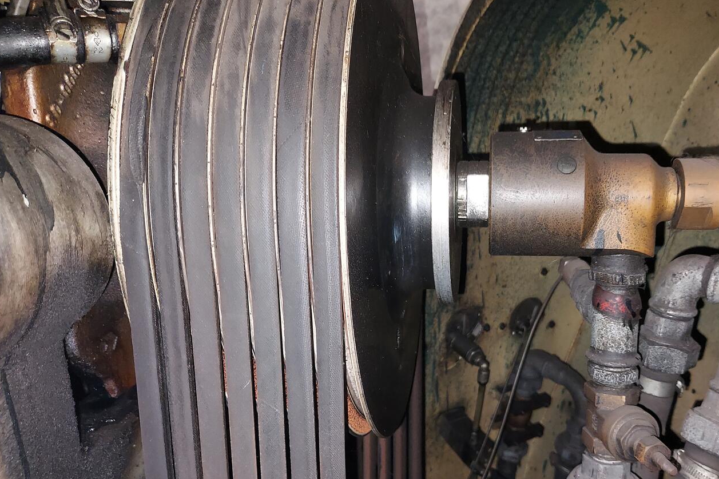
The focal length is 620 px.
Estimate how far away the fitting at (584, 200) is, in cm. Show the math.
Edge pixels: (490, 193), (679, 193)
Actual size ≈ 12.6 cm
Apparent size = 679 − 490 = 189 px
Distance = focal length × actual size / apparent size = 620 × 12.6 / 189 = 41.3 cm
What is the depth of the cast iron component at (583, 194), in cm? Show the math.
Edge pixels: (490, 193), (678, 194)
Actual size ≈ 12.6 cm
Apparent size = √((678 − 490)² + (194 − 193)²) = 188 px
Distance = focal length × actual size / apparent size = 620 × 12.6 / 188 = 41.6 cm
